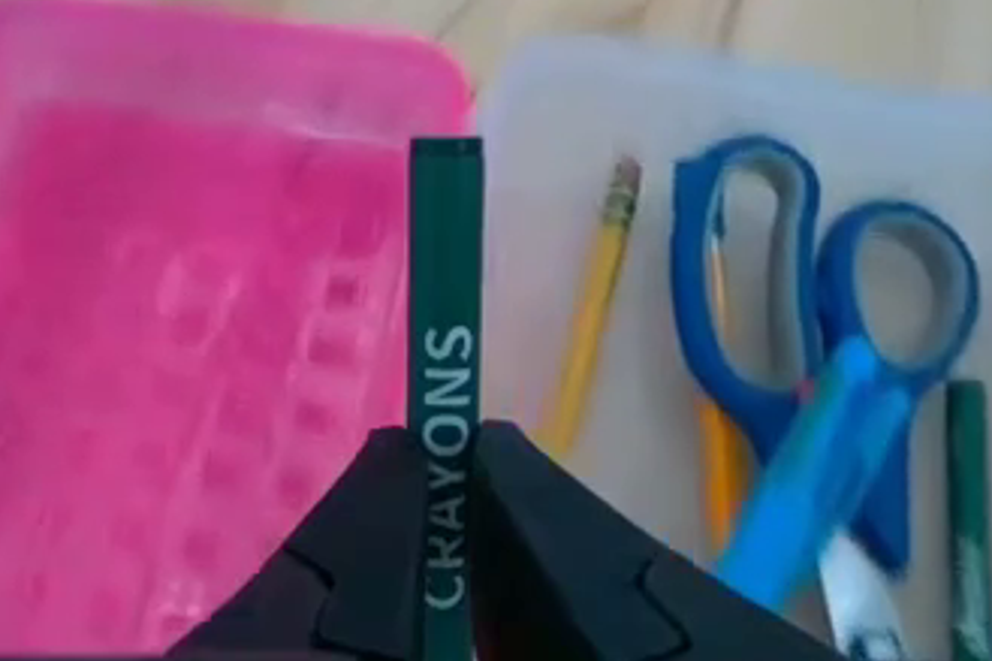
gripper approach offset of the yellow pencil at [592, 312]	4 in
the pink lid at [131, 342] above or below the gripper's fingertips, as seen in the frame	Above
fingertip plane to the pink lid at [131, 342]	5 in
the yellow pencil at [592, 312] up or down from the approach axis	Down
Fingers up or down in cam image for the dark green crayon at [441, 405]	Up
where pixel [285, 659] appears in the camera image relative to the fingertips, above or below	Below
